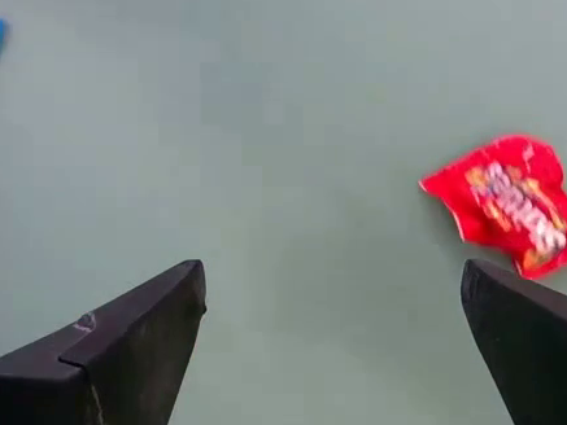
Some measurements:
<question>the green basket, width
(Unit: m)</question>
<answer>I can't spot any green basket.</answer>
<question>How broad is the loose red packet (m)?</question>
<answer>0.059 m.</answer>
